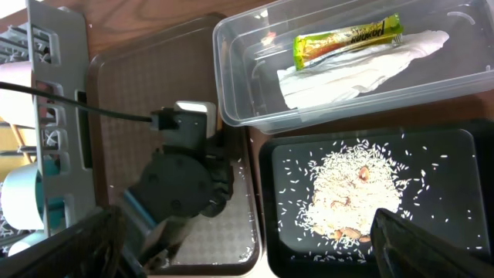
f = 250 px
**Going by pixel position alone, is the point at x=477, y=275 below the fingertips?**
yes

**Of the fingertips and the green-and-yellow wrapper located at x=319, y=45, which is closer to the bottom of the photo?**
the fingertips

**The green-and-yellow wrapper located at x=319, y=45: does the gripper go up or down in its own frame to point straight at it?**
up

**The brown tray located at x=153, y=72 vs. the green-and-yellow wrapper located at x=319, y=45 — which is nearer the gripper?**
green-and-yellow wrapper

